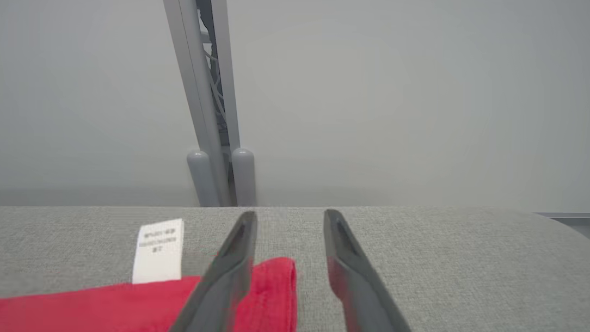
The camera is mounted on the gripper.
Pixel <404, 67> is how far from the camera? around 33.9 cm
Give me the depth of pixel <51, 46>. around 30.9 cm
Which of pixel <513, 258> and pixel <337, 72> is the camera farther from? pixel <337, 72>
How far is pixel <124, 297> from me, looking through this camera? around 13.9 cm
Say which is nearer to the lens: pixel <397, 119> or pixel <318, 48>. pixel <318, 48>
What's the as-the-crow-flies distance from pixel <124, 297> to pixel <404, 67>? around 35.7 cm
